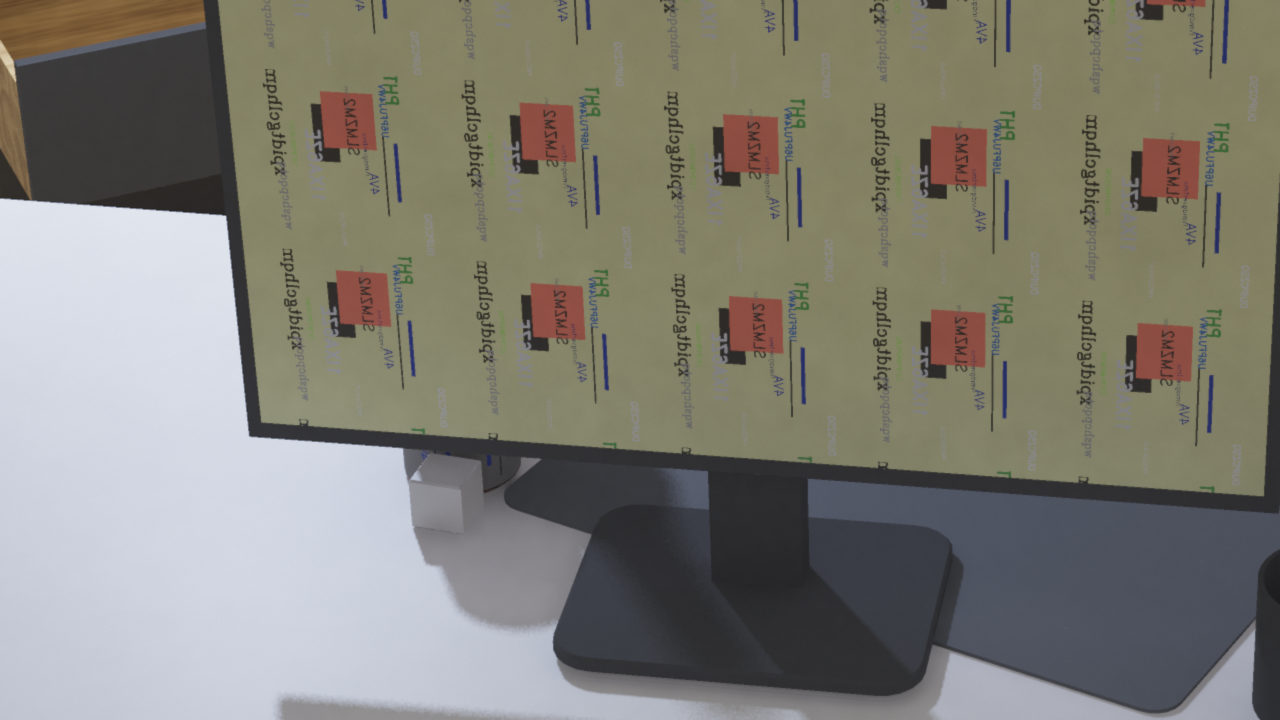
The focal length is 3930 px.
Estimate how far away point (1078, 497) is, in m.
2.252
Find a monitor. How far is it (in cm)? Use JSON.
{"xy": [766, 278], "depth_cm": 221.9}
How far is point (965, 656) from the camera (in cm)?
228.9
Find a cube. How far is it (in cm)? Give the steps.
Location: (446, 493)
Endpoints: (409, 487), (483, 499)
Span in pixels = sqrt((483 - 409)**2 + (499 - 487)**2) = 75 px
True span ~ 4.8 cm
Depth = focal length * true span / span in pixels = 3930 * 4.8 / 75 = 251.5 cm
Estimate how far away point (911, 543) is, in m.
2.371
